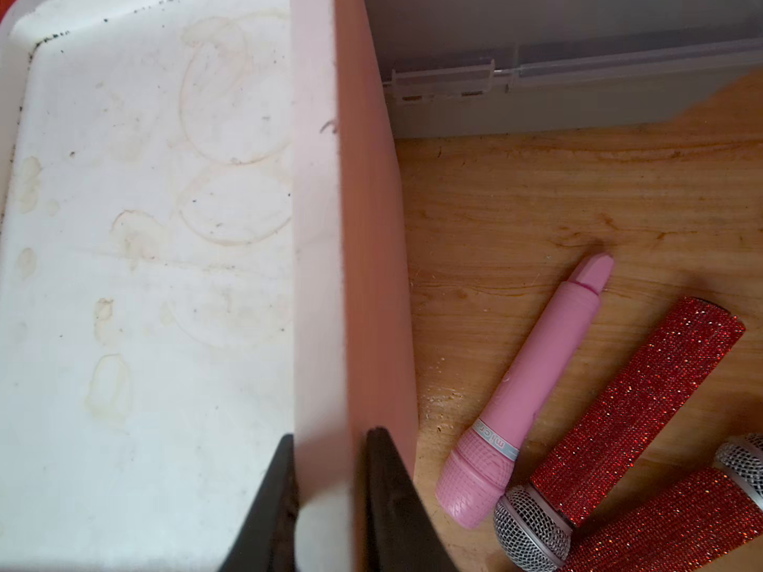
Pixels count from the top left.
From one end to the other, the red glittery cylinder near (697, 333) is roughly 18.2 cm.
